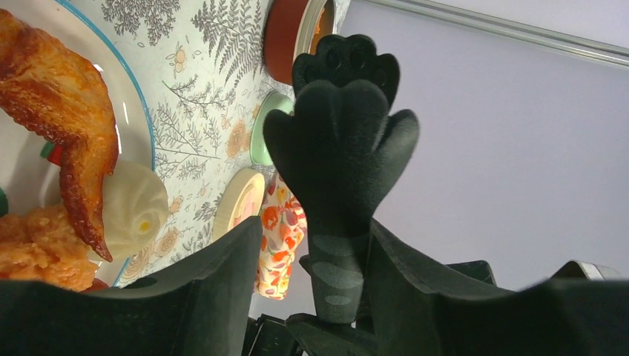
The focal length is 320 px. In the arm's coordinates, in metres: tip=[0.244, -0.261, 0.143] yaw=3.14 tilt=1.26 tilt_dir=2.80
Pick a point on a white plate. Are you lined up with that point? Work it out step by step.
White plate: pixel (29, 176)
Going straight down, the gripper lands at: (117, 155)
Error right in the image ≈ -0.025 m
Error up in the image ≈ 0.010 m (measured parallel to the ground, though from here the point appears below the landing spot)
Image right, in the arm's axes = (cos(yaw), sin(yaw)) = (cos(3.14), sin(3.14)) = (-1.000, 0.002)
Image up, in the arm's axes = (-sin(yaw), cos(yaw)) = (-0.002, -1.000)
Move = error right * image right + error up * image up = -0.025 * (-1.000, 0.002) + 0.010 * (-0.002, -1.000) = (0.025, -0.010) m
Goal = tip + move = (0.244, -0.261) + (0.025, -0.010) = (0.269, -0.271) m
Length of the move = sqrt(0.025^2 + (-0.010)^2) = 0.027 m
Lined up (within 0.02 m)? 0.027 >= 0.02, so no
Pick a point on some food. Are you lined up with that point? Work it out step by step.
Food: pixel (56, 101)
Going straight down, the gripper lands at: (117, 155)
Error right in the image ≈ 0.003 m
Error up in the image ≈ 0.041 m
Image right, in the arm's axes = (cos(yaw), sin(yaw)) = (cos(3.14), sin(3.14)) = (-1.000, 0.002)
Image up, in the arm's axes = (-sin(yaw), cos(yaw)) = (-0.002, -1.000)
Move = error right * image right + error up * image up = 0.003 * (-1.000, 0.002) + 0.041 * (-0.002, -1.000) = (-0.003, -0.041) m
Goal = tip + move = (0.244, -0.261) + (-0.003, -0.041) = (0.241, -0.302) m
Length of the move = sqrt((-0.003)^2 + (-0.041)^2) = 0.041 m
Lined up (within 0.02 m)? 0.041 >= 0.02, so no
